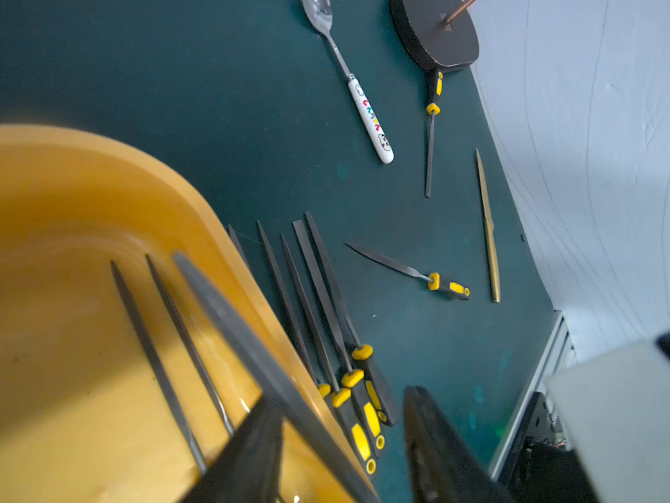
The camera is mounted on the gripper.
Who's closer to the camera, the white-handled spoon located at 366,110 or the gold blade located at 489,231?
the white-handled spoon
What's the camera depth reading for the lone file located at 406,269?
approximately 0.273 metres
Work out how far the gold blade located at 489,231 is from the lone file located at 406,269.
approximately 0.192 metres
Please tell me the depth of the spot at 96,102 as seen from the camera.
approximately 0.154 metres
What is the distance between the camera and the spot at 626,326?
approximately 0.458 metres
